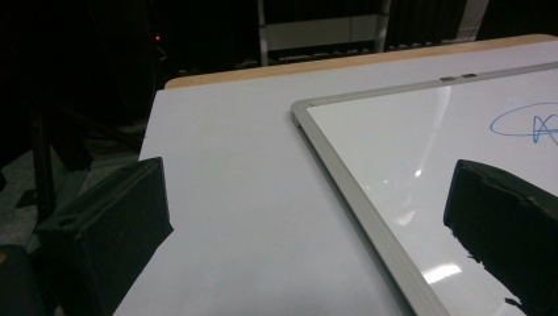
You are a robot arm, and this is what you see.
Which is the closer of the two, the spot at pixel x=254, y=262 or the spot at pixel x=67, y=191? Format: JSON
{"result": "spot at pixel x=254, y=262"}
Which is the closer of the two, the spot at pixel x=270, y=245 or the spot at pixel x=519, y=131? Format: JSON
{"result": "spot at pixel x=270, y=245"}
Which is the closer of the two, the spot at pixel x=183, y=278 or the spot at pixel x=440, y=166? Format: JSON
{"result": "spot at pixel x=183, y=278"}
